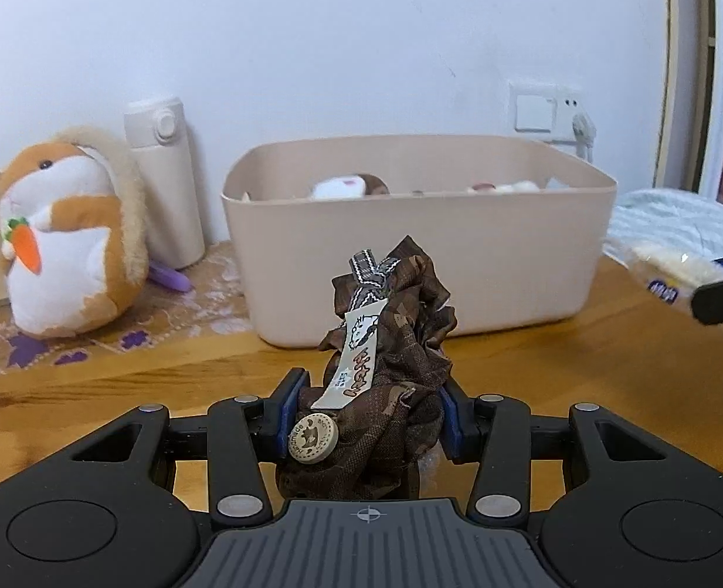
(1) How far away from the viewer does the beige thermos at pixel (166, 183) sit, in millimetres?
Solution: approximately 400 millimetres
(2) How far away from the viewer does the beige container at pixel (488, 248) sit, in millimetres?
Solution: approximately 280 millimetres
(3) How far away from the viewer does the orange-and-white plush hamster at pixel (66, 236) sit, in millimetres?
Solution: approximately 285 millimetres
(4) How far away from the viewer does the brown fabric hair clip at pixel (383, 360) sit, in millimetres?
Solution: approximately 135 millimetres
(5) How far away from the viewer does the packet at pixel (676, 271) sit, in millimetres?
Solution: approximately 160 millimetres
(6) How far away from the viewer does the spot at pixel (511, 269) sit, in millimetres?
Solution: approximately 294 millimetres
